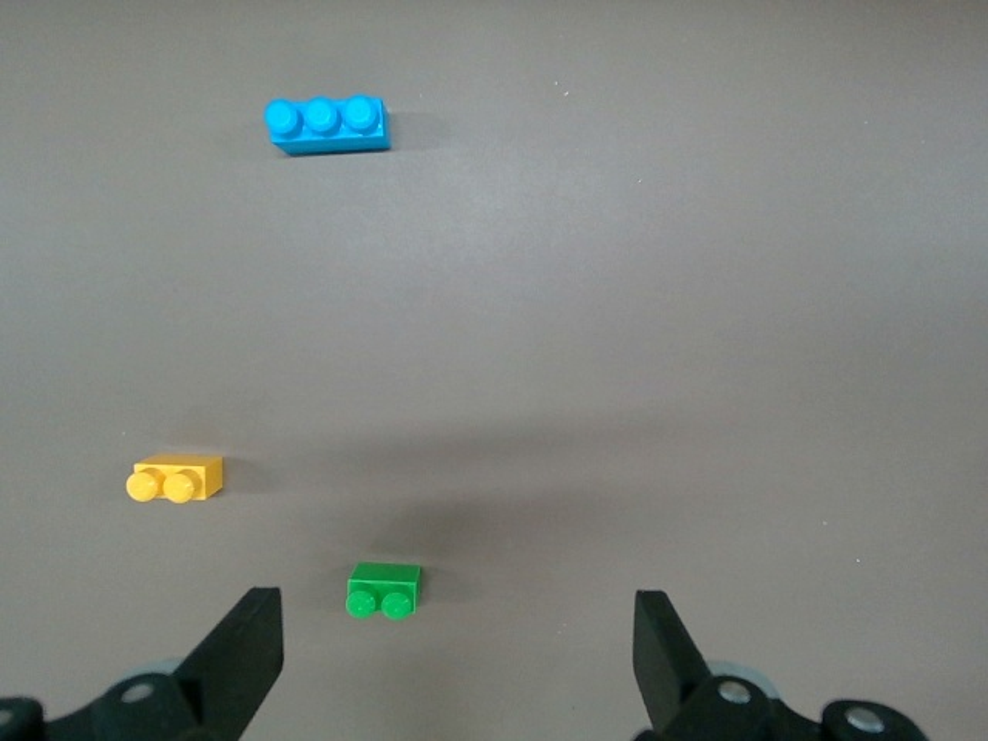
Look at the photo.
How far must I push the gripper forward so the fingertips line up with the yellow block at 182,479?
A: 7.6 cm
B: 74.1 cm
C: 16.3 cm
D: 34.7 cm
D: 34.7 cm
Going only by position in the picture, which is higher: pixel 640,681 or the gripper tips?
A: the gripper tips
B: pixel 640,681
A: the gripper tips
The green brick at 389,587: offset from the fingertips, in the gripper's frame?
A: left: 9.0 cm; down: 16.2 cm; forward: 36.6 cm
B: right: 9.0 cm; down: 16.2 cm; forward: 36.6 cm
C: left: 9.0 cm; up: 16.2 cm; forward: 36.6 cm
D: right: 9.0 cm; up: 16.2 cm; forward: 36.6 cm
A: left: 9.0 cm; down: 16.2 cm; forward: 36.6 cm
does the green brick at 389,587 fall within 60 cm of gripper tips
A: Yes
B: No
A: Yes
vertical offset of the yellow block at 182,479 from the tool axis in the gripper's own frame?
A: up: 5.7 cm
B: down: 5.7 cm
B: down: 5.7 cm
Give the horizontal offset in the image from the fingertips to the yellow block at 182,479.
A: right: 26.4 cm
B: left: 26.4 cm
B: left: 26.4 cm
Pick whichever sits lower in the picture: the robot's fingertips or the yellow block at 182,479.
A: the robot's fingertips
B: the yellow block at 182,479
A: the robot's fingertips
